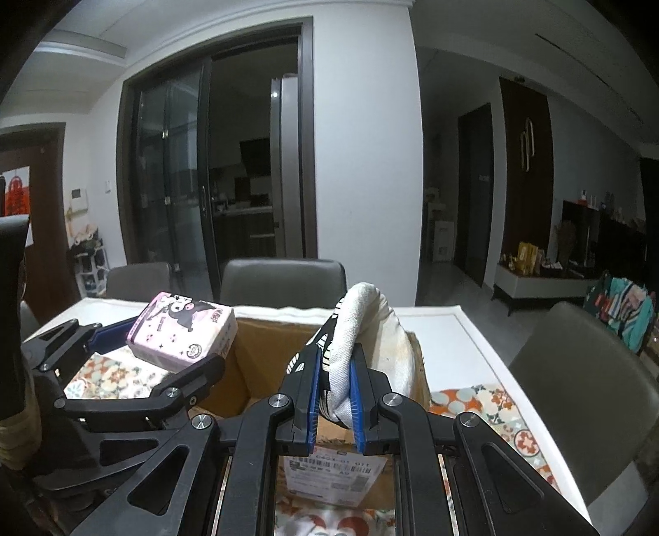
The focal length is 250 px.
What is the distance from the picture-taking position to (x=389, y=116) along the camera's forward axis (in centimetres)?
112.0

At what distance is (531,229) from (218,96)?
3974 millimetres

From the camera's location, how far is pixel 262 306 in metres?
0.674

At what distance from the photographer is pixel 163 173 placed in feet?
4.572

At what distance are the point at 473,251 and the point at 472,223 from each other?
1.152 ft

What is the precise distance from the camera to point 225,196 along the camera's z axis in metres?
3.420

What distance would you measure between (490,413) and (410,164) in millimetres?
1255

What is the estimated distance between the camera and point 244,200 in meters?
3.479

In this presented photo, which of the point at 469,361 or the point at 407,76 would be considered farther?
the point at 407,76

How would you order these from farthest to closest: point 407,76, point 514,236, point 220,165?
1. point 220,165
2. point 514,236
3. point 407,76

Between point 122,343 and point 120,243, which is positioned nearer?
point 122,343

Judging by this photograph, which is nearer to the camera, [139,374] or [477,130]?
[139,374]

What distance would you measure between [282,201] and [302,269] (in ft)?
3.363

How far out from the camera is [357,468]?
0.144 metres

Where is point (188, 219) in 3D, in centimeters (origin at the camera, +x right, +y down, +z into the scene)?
(-100.4, -44.7, 152.0)

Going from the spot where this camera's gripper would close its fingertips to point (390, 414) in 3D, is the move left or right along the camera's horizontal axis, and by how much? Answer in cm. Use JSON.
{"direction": "right", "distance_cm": 1.7}

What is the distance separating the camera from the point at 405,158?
120.2 centimetres

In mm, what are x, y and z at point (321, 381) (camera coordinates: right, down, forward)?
(-5, 40, 100)

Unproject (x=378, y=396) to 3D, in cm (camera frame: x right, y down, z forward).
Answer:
(1.6, 3.8, 8.0)

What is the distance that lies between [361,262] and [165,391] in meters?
1.374

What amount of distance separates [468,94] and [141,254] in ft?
12.568

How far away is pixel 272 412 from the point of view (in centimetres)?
6.9

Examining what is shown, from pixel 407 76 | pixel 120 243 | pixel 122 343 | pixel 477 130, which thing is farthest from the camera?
pixel 477 130

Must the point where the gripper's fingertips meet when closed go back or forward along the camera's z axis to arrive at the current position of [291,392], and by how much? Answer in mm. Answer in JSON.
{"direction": "back", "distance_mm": 48}

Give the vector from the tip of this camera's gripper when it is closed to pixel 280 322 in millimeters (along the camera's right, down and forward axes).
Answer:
(-62, 8, 160)

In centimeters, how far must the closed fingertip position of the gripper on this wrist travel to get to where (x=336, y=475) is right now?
11.2

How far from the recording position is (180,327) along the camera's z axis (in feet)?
0.460
